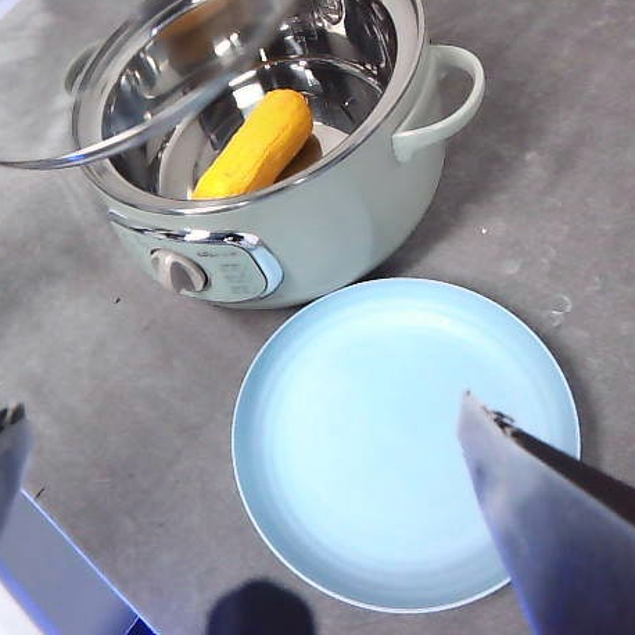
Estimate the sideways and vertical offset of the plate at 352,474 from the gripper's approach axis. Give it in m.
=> right 0.063 m / down 0.165 m
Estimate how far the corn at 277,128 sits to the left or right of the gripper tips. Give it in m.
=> right 0.020 m
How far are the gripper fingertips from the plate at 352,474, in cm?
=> 26.8 cm
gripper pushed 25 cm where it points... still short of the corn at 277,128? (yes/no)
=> yes
